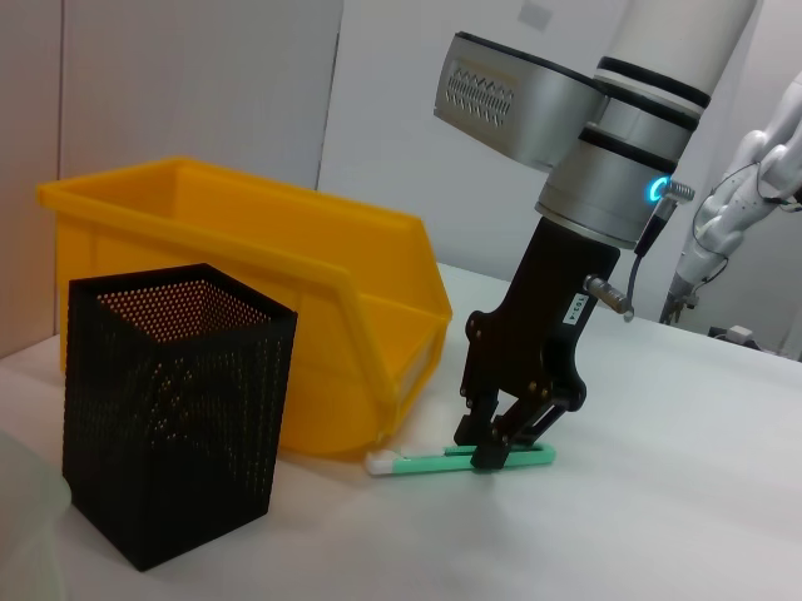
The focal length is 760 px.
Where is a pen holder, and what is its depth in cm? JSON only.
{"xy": [179, 351], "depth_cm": 29.9}
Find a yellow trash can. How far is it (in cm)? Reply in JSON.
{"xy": [366, 362], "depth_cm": 39.3}
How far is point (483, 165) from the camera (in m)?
0.820
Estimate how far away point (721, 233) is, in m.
1.837
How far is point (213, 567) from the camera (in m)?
0.342
